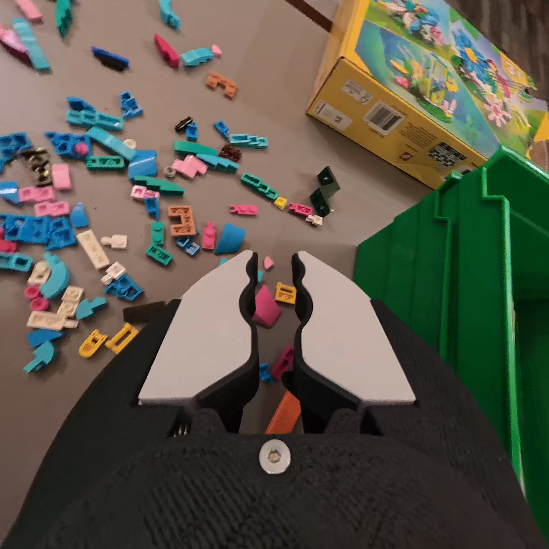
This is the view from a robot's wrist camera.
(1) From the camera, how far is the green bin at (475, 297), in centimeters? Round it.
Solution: 12 cm
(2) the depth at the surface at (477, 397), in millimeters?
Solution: 110 mm
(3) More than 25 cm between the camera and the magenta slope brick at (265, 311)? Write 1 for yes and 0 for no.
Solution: 0
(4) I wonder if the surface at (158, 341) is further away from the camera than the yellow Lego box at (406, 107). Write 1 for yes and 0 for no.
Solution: 0
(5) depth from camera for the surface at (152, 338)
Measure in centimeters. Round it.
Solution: 8 cm
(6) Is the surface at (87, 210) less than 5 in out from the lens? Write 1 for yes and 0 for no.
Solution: 0
